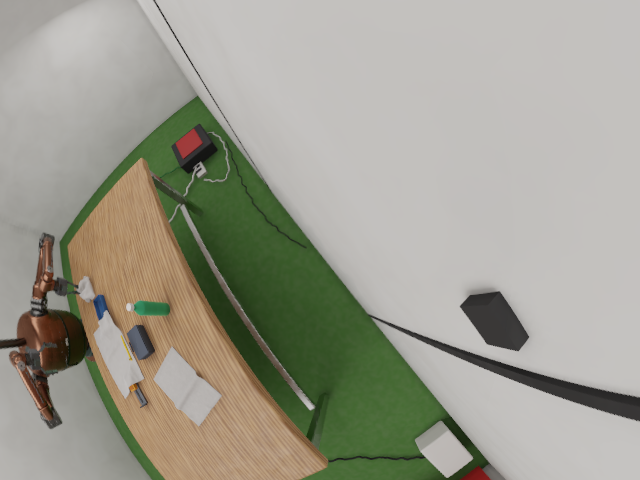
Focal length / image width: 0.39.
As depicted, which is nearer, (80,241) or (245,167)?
(80,241)

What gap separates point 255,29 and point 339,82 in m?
0.106

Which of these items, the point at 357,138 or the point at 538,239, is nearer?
the point at 538,239

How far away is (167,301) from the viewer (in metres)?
0.883

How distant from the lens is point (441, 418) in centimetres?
123.6

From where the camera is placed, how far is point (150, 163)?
6.740 feet

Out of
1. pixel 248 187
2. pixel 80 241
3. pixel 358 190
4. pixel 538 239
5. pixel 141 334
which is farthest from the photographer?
pixel 248 187

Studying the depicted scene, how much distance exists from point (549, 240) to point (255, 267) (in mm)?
1683

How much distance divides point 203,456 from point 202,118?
106.25 inches

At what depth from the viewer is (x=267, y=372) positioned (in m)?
1.455

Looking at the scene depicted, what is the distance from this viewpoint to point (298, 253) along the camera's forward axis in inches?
64.77

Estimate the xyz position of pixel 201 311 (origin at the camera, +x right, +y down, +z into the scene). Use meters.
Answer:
(-0.462, 0.279, 0.858)

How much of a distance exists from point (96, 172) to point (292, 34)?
3.246 metres

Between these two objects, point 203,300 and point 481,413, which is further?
point 203,300

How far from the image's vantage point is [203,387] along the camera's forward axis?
773mm

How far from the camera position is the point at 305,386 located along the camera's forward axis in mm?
1409

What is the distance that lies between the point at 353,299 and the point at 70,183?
3263mm

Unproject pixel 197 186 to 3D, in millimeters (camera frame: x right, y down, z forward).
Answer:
(-1042, -455, 1887)

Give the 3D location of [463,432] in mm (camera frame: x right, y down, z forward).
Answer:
(1032, 1384, 1173)

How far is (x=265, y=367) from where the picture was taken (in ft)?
4.807

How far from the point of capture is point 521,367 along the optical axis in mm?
128

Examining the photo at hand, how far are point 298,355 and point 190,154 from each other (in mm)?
1801

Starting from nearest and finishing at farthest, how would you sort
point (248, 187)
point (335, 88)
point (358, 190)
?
point (335, 88) < point (358, 190) < point (248, 187)
